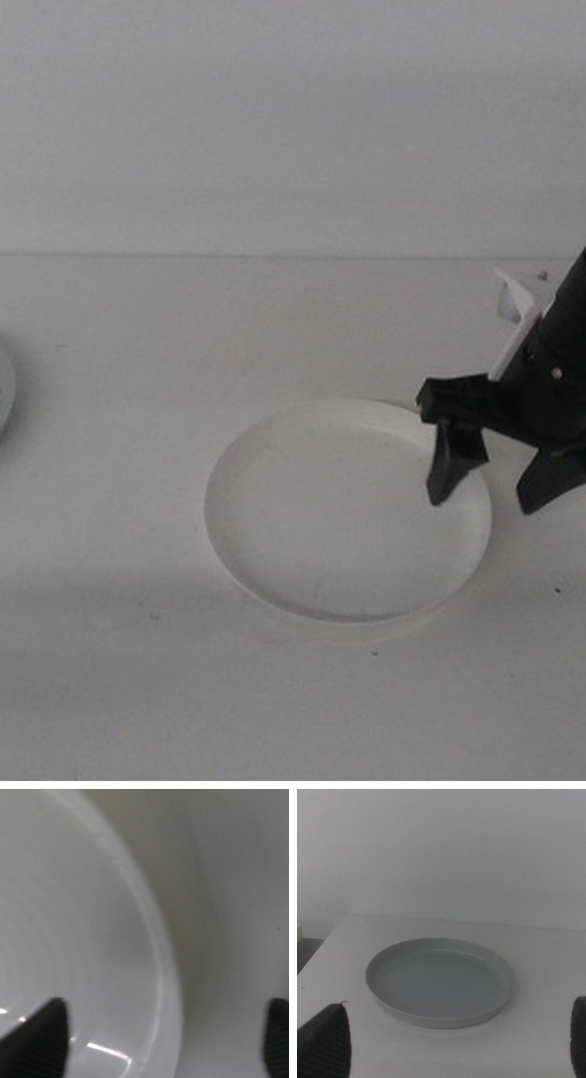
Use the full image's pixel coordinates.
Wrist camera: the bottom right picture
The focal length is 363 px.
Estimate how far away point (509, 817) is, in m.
0.56
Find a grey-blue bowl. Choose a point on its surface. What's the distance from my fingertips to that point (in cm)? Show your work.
Where the fingertips would meet: pixel (460, 1028), depth ≈ 11.9 cm
Grey-blue bowl: pixel (438, 982), depth ≈ 46.2 cm
Forward = object depth - fingertip depth = 46.2 - 11.9 = 34.3 cm
Right of the fingertips ≈ -1.6 cm
Down from the fingertips ≈ 3.1 cm
Distance = √(forward² + right² + down²) = √(34.3² + (-1.6)² + 3.1²) = 34.5 cm
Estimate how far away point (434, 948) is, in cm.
52.9
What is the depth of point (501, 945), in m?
0.57
